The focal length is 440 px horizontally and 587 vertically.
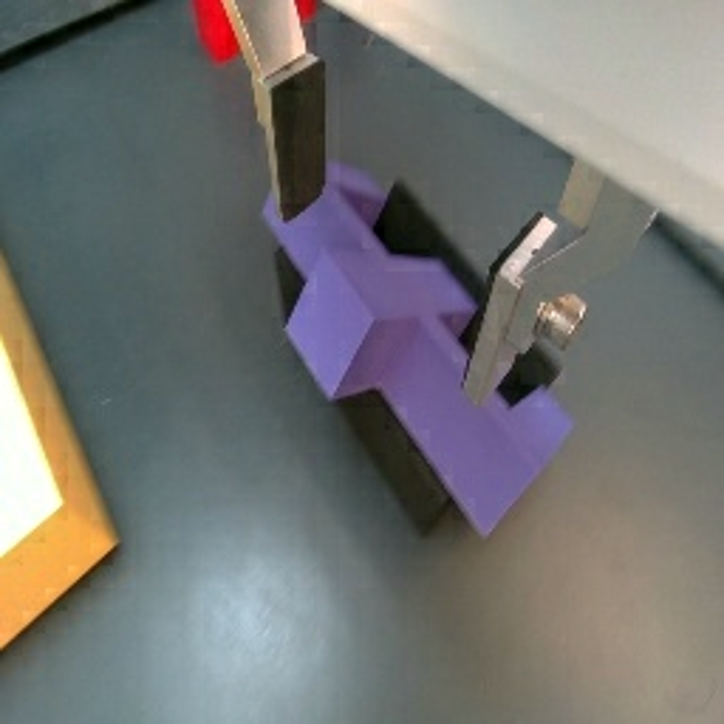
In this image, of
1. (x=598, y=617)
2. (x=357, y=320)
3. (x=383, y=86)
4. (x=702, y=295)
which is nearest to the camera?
(x=357, y=320)

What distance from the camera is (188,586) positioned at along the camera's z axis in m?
0.21

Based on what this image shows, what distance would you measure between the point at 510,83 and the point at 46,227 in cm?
31.0

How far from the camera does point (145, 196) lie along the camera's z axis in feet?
0.97

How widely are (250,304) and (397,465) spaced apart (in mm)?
121

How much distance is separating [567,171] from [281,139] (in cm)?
25.2

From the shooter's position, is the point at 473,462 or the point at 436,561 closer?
the point at 473,462

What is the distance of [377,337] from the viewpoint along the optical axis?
0.532ft

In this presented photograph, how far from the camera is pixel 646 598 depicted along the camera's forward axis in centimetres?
21.1

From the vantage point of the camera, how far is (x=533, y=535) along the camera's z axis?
22.1 centimetres

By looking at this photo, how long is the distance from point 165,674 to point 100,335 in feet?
0.48

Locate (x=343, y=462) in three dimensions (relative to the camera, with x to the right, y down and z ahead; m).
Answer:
(-0.005, 0.038, 0.232)

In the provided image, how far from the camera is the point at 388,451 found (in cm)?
20.3

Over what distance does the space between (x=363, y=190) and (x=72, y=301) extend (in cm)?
18.0

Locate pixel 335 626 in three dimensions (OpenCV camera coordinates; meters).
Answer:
(-0.008, 0.090, 0.202)

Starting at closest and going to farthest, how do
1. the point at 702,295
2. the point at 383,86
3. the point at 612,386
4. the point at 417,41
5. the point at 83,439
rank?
1. the point at 417,41
2. the point at 83,439
3. the point at 612,386
4. the point at 702,295
5. the point at 383,86

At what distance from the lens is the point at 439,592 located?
209 millimetres

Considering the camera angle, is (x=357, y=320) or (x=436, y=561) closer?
(x=357, y=320)

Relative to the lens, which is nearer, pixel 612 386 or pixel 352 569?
pixel 352 569

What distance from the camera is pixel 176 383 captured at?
0.24m

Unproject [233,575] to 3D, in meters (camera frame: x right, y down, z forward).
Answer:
(-0.057, 0.075, 0.209)

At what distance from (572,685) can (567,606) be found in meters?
0.03

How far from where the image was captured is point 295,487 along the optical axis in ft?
0.74
